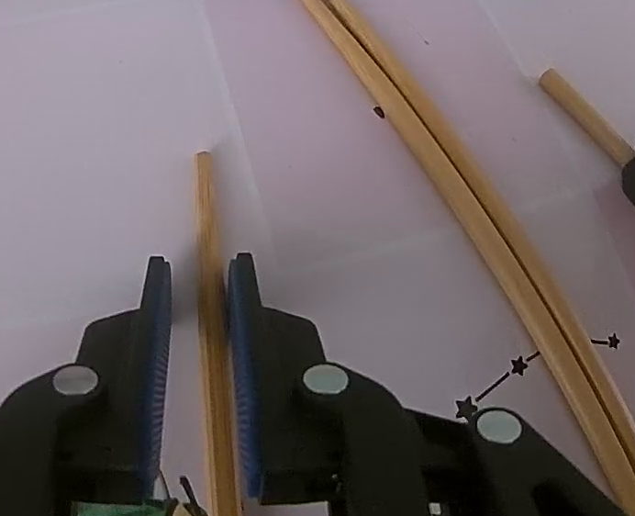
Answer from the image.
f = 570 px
Of the spot at pixel (327, 281) and the spot at pixel (479, 116), the shallower in depth is the spot at pixel (327, 281).
The estimated depth of the spot at pixel (174, 98) from the camera is 0.148 metres.
The depth of the spot at pixel (540, 375) is 0.137 metres.
From the lens, the spot at pixel (468, 179) is about 0.150 metres away.
The camera depth at the spot at pixel (500, 114) is 0.163 metres.
The distance from the camera to the spot at pixel (221, 136) comes out to 0.147 metres.
